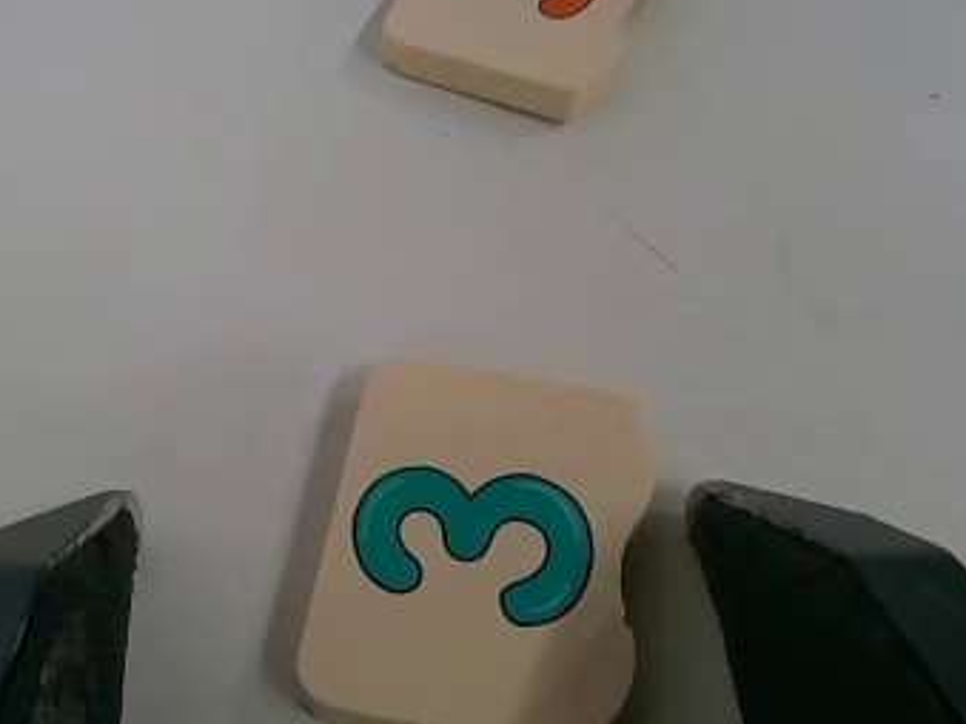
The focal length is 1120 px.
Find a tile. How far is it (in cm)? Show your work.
Position in the image: (468, 625)
Edge pixels: (329, 531), (619, 589)
Size in pixels = sqrt((619 - 329)**2 + (589 - 531)**2) = 296 px
Actual size ~ 2.6 cm
Distance = focal length * actual size / size in pixels = 1120 * 2.6 / 296 = 9.8 cm
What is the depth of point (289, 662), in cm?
9.5
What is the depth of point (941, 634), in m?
0.066
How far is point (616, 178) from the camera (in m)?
0.122
